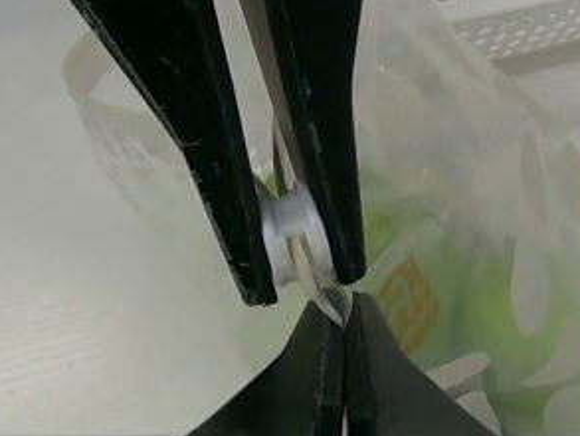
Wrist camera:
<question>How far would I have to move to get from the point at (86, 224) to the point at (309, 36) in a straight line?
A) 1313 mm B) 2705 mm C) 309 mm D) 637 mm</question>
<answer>C)</answer>
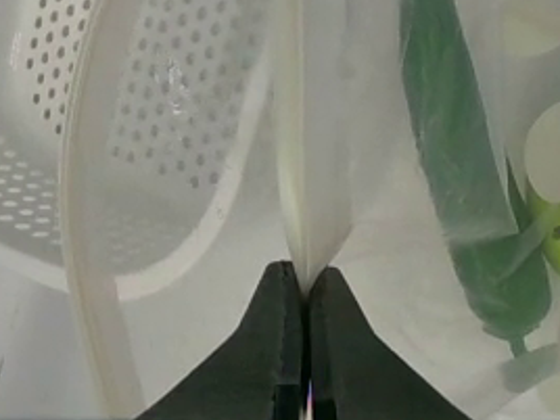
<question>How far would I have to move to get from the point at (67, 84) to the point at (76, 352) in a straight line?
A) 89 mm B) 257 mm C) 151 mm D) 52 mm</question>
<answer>C)</answer>
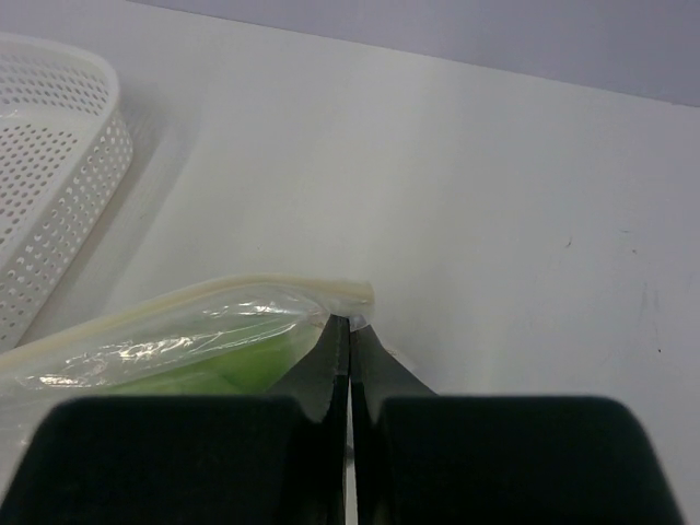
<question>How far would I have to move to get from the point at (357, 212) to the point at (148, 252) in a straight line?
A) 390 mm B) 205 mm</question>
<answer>B)</answer>
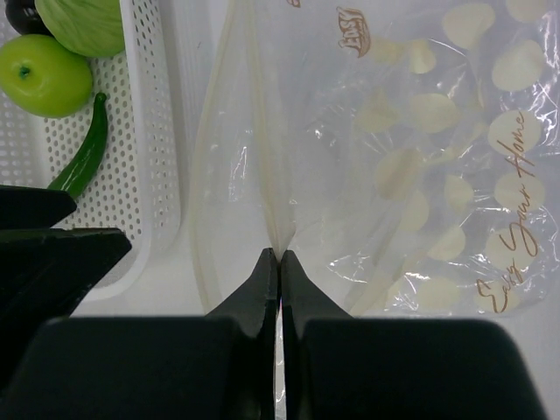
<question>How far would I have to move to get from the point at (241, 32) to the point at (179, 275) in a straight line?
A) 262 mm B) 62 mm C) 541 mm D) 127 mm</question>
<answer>A)</answer>
